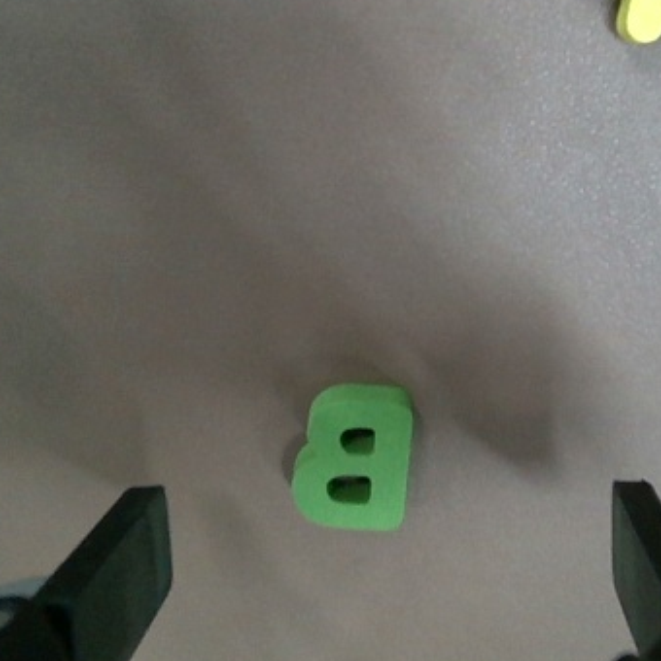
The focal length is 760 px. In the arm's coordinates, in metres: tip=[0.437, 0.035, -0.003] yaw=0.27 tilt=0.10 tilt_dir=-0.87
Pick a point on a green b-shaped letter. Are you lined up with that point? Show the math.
Green b-shaped letter: pixel (348, 483)
Spot straight below the gripper: (392, 496)
Error right in the picture ≈ -0.010 m
Error up in the picture ≈ 0.002 m
Picture right, in the arm's axes = (cos(yaw), sin(yaw)) = (cos(0.27), sin(0.27)) = (0.964, 0.267)
Picture up, in the arm's axes = (-sin(yaw), cos(yaw)) = (-0.267, 0.964)
Move = error right × picture right + error up × picture up = -0.010 × (0.964, 0.267) + 0.002 × (-0.267, 0.964) = (-0.010, -0.001) m
New position = tip + move = (0.437, 0.035) + (-0.010, -0.001) = (0.427, 0.034) m
Distance to move = √((-0.010)² + (-0.001)²) = 0.010 m
Lined up (within 0.02 m)? 0.010 < 0.02, so yes
